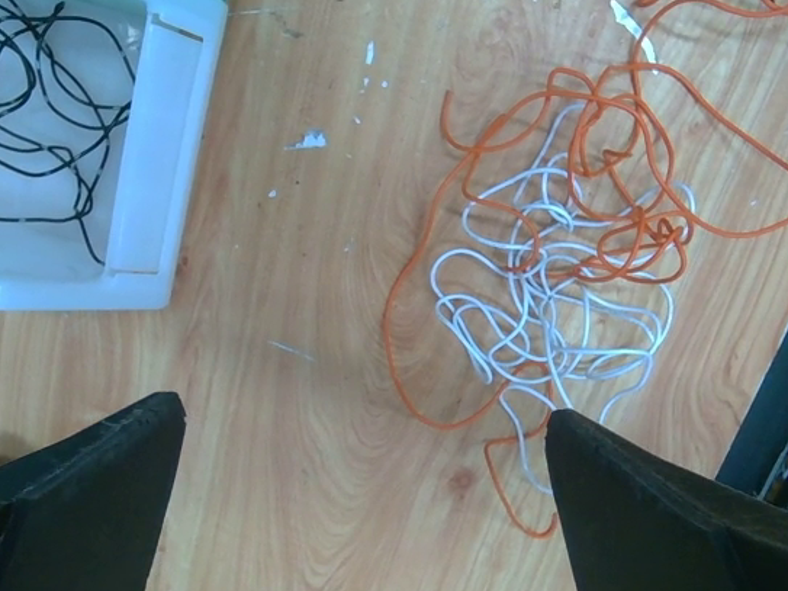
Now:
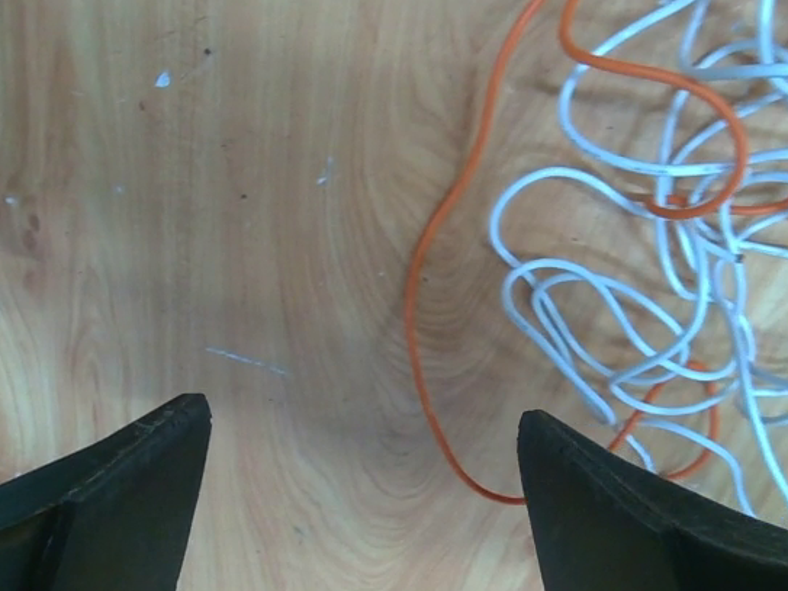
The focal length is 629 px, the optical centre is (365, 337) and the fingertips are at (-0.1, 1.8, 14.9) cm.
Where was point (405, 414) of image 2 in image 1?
[379, 389]
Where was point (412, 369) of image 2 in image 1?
[387, 360]
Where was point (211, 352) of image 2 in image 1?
[270, 344]
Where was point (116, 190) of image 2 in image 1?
[235, 247]
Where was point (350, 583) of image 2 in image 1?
[334, 515]
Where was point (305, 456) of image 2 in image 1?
[317, 416]
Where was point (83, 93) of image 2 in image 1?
[230, 196]
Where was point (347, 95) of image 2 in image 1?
[363, 208]
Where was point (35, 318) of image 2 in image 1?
[169, 317]
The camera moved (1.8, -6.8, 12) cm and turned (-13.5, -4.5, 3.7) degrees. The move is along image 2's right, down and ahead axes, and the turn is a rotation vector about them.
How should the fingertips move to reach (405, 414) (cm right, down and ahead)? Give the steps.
Match in image 1: (379, 389)
Lens distortion: small
Without the rotation = (379, 389) rotated by (13.5, 4.5, -3.7) degrees = (428, 237)
Disparity in y = 237 - 414 = -177 px
Pixels from centre = 237 - 337 = -100 px
Depth = (focal length * move down - pixels from centre * move ahead) / disparity = (629 * (-6.8) - (-100) * 12) / (-177) = (-4277.2 - (-1200)) / (-177) = -3077.2 / (-177) = 17.4 cm
Right of the camera = (x - centre x) * depth / focal length = (405 - 365) * 17.4 / 629 = 1.1 cm
Down from the camera = (y - centre y) * depth / focal length = (414 - 337) * 17.4 / 629 = 2.1 cm
Offset = (right, down, depth) - fingertips = (1.1, 2.1, 17.4) - (-0.1, 1.8, 14.9) = (1.2, 0.3, 2.5) cm
If I closed now, would that point be between the fingertips? no
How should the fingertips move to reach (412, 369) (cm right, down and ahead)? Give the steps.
Match in image 1: (387, 360)
Lens distortion: small
Without the rotation = (387, 360) rotated by (13.5, 4.5, -3.7) degrees = (434, 207)
Disparity in y = 207 - 369 = -162 px
Pixels from centre = 207 - 337 = -130 px
Depth = (focal length * move down - pixels from centre * move ahead) / disparity = (629 * (-6.8) - (-130) * 12) / (-162) = (-4277.2 - (-1560)) / (-162) = -2717.2 / (-162) = 16.8 cm
Right of the camera = (x - centre x) * depth / focal length = (412 - 365) * 16.8 / 629 = 1.3 cm
Down from the camera = (y - centre y) * depth / focal length = (369 - 337) * 16.8 / 629 = 0.9 cm
Offset = (right, down, depth) - fingertips = (1.3, 0.9, 16.8) - (-0.1, 1.8, 14.9) = (1.4, -0.9, 1.9) cm
If I closed now, would that point be between the fingertips? no
